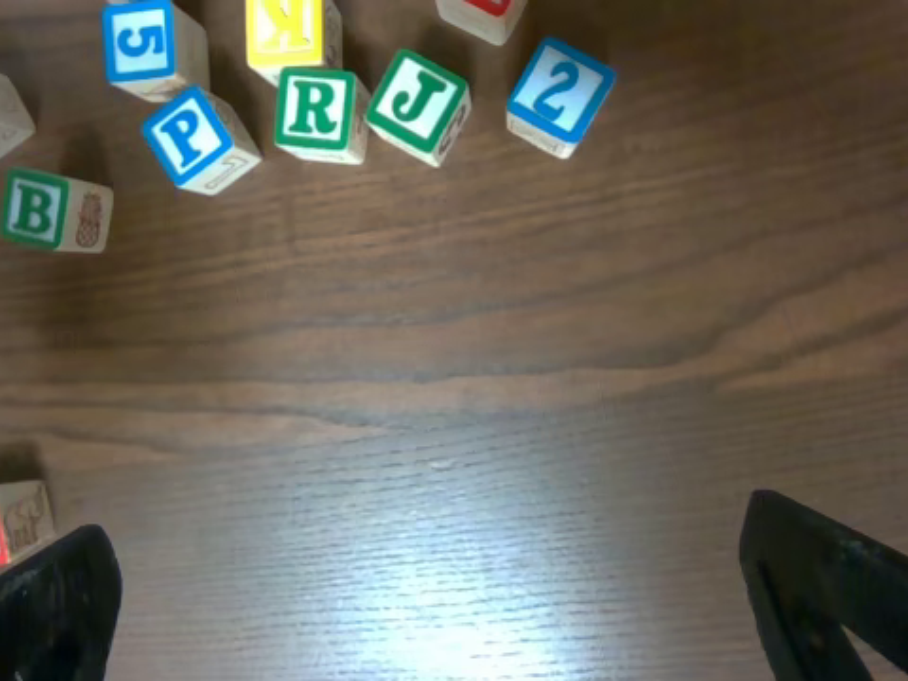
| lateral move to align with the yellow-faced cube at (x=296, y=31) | Left by 4cm. |
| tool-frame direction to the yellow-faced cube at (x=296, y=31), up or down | Up. |
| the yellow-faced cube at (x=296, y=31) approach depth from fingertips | 19cm. |
